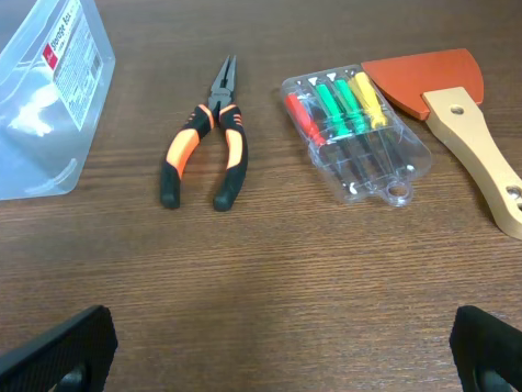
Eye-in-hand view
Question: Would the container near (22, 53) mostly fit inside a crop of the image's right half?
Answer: No.

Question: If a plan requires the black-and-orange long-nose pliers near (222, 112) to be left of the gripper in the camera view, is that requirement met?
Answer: Yes.

